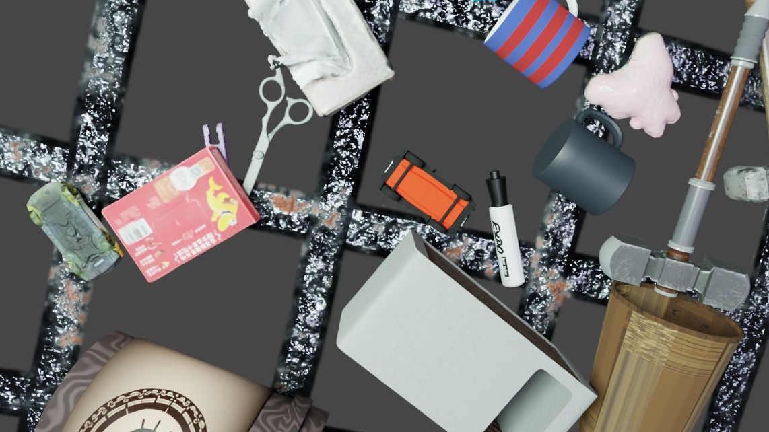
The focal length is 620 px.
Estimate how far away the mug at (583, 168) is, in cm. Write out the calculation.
Endpoints: (550, 135), (628, 186)
Physical size ≈ 9.7 cm
Apparent size = √((628 − 550)² + (186 − 135)²) = 93 px
Depth = focal length × physical size ÷ apparent size = 620 × 9.7 ÷ 93 = 64.7 cm
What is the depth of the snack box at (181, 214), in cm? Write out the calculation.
Endpoints: (125, 248), (237, 180)
Physical size ≈ 13.4 cm
Apparent size = √((237 − 125)² + (248 − 180)²) = 131 px
Depth = focal length × physical size ÷ apparent size = 620 × 13.4 ÷ 131 = 63.4 cm
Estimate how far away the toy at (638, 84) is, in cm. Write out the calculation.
Endpoints: (585, 99), (661, 35)
Physical size ≈ 10.3 cm
Apparent size = √((661 − 585)² + (99 − 35)²) = 99 px
Depth = focal length × physical size ÷ apparent size = 620 × 10.3 ÷ 99 = 64.5 cm
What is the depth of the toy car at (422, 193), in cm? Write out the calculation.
Endpoints: (388, 166), (466, 220)
Physical size ≈ 9.8 cm
Apparent size = √((466 − 388)² + (220 − 166)²) = 95 px
Depth = focal length × physical size ÷ apparent size = 620 × 9.8 ÷ 95 = 64.0 cm
